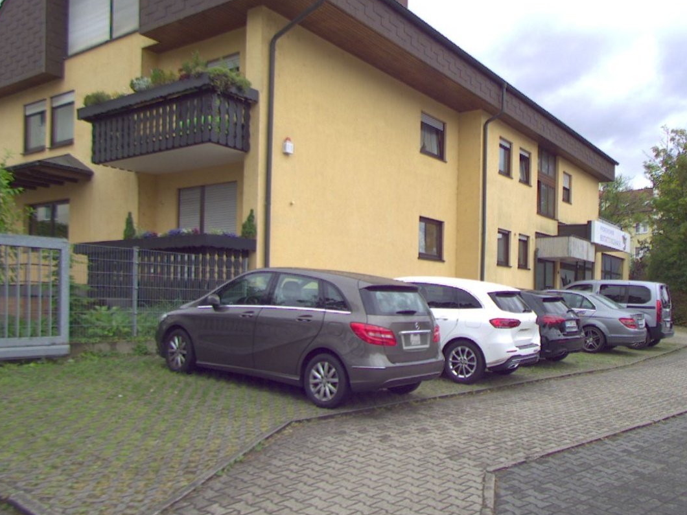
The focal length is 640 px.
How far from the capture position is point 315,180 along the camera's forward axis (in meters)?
14.2

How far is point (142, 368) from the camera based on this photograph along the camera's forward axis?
902 centimetres

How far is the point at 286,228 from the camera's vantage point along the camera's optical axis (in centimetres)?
1343

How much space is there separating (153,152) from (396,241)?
6.30 m

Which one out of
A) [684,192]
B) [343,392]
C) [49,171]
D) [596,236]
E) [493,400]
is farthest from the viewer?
[684,192]

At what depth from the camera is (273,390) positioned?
8115mm

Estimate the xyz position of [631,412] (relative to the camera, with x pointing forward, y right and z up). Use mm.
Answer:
(7677, 3575, -1839)

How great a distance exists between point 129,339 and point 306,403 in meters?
4.35

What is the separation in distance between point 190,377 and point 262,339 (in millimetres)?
1327

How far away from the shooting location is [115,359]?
375 inches

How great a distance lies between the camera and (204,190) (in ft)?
48.3

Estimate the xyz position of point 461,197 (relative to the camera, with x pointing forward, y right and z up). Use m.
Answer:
(19.20, 3.54, 1.72)

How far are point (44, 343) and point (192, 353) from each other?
82.5 inches

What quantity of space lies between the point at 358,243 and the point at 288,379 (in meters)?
7.81

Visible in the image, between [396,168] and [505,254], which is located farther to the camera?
[505,254]

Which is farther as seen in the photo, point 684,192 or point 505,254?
point 684,192

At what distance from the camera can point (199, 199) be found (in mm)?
14825

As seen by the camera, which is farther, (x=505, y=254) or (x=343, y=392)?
(x=505, y=254)

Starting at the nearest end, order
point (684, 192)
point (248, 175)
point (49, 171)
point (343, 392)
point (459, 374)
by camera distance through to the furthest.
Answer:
1. point (343, 392)
2. point (459, 374)
3. point (248, 175)
4. point (49, 171)
5. point (684, 192)

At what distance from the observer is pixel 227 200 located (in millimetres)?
14275

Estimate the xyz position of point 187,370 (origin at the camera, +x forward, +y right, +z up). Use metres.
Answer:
(8.92, -2.14, -1.50)

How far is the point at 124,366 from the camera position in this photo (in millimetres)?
9053

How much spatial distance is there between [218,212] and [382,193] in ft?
13.7
